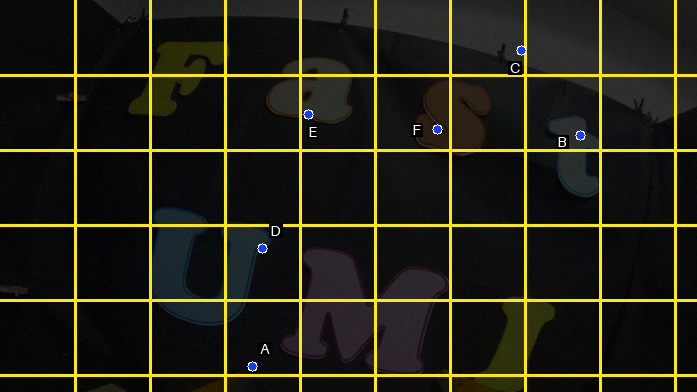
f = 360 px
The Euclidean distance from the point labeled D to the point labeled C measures 112 cm.
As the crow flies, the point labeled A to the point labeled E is 76 cm.
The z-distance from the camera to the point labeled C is 106 cm.
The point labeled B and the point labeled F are 48 cm apart.
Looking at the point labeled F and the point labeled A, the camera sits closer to the point labeled A.
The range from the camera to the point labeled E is 93 cm.
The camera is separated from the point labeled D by 84 cm.
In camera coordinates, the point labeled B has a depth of 93 cm.
